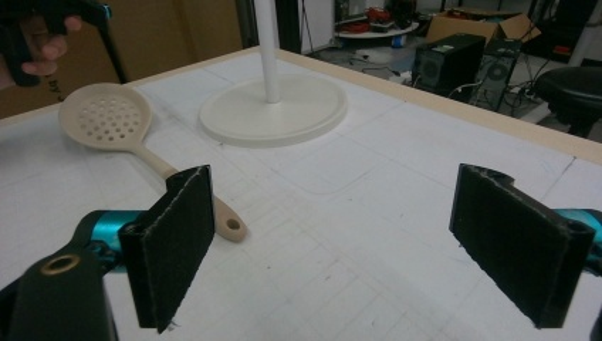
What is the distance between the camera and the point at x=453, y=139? 0.35 metres
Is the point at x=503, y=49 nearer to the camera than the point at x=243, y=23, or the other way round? the point at x=503, y=49
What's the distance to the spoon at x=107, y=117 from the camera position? 0.40 metres
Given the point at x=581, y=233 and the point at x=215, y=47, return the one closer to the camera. the point at x=581, y=233
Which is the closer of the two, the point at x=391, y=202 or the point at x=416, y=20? the point at x=391, y=202
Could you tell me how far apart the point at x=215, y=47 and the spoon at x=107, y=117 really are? 1.50 metres
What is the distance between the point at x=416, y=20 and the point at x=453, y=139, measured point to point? 2.75 metres
